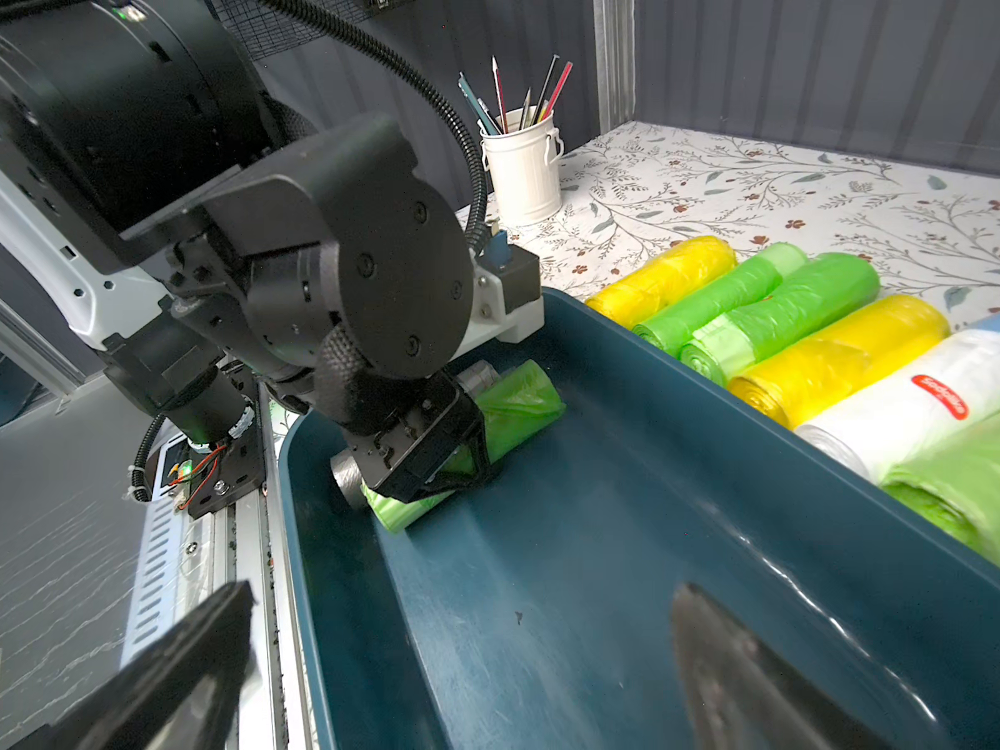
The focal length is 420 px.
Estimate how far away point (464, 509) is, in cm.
30.6
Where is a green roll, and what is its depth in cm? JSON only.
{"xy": [522, 404], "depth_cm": 28.3}
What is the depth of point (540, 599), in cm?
25.1
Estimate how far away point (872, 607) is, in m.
0.186
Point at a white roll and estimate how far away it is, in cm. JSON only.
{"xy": [880, 425], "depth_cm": 22.7}
